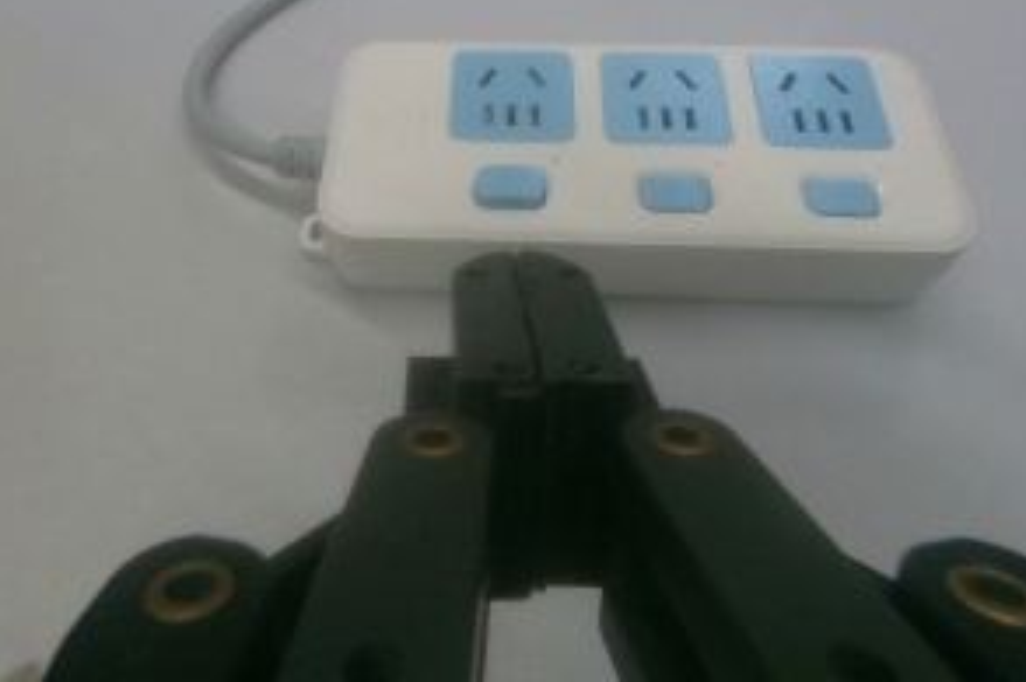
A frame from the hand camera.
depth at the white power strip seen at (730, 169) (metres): 0.198
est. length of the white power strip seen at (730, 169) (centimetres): 16.3
